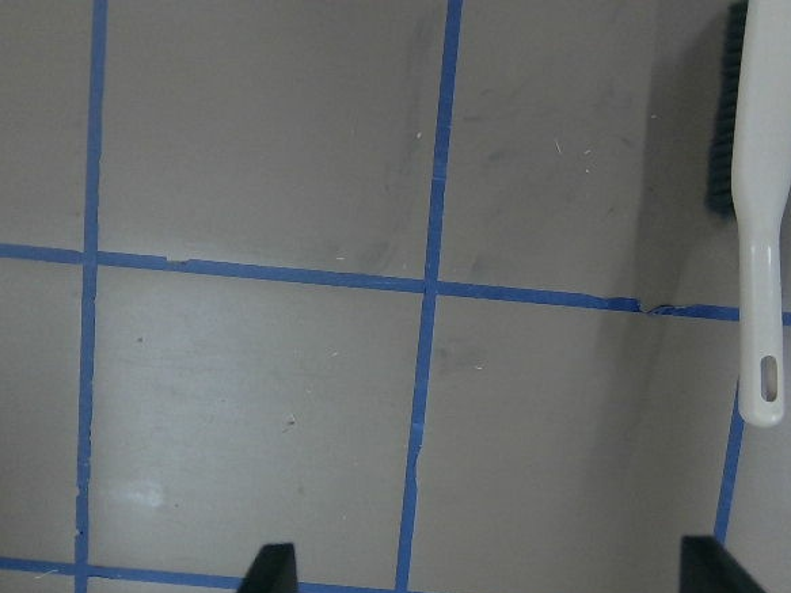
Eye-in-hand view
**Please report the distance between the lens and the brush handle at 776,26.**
About 38.5cm.

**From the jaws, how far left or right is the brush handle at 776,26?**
19.4cm to the right.

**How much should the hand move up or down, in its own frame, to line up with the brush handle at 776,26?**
21.8cm up.

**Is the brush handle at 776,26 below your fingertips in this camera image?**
No.

